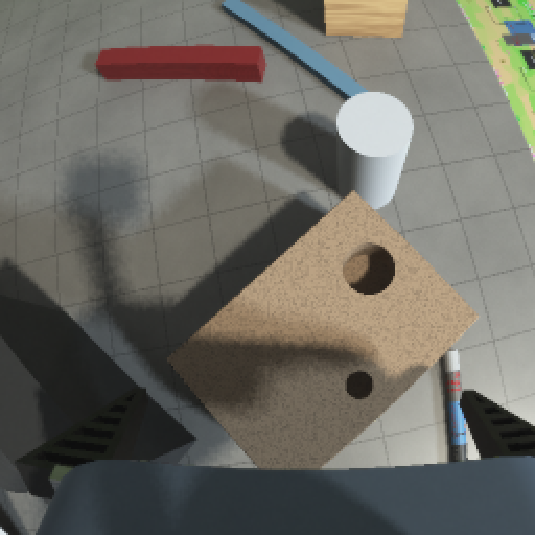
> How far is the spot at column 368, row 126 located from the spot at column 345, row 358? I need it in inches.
3.8
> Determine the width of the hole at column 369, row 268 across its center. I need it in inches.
0.9
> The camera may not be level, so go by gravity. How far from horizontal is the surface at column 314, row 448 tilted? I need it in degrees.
0
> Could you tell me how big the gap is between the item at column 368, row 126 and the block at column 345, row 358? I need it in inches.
0.5
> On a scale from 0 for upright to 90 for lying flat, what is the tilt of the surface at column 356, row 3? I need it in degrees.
0
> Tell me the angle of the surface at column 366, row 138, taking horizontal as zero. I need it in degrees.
0
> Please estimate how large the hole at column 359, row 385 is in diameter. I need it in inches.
0.4
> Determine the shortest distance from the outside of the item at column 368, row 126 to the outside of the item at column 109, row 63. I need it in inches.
3.1
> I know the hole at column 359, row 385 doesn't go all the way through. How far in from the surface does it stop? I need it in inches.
0.4
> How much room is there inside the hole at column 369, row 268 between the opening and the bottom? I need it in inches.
0.8
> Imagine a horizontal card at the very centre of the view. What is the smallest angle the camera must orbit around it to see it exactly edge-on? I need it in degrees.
75
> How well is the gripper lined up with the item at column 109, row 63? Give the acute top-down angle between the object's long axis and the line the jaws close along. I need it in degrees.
9
